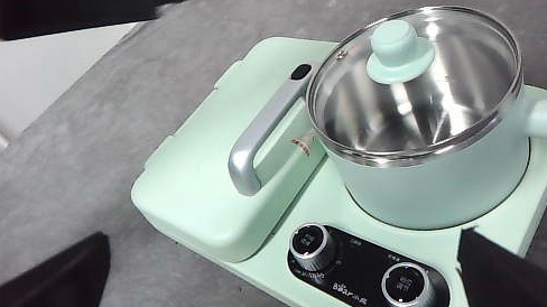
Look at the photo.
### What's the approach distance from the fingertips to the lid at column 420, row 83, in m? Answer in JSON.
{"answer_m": 0.237}

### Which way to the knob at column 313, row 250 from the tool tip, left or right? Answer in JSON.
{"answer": "right"}

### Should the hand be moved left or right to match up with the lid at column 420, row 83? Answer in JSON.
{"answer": "right"}

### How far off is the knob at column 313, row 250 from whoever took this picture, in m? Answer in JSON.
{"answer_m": 0.393}

